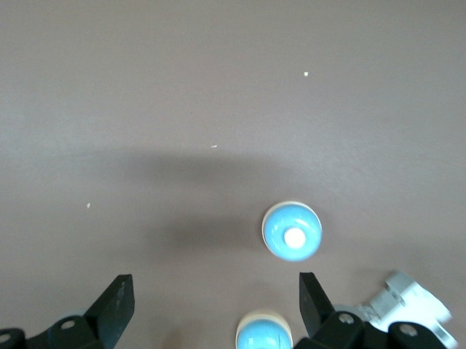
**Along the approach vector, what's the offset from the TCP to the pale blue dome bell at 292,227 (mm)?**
118

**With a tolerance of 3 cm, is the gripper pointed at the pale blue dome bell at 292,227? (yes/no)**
no

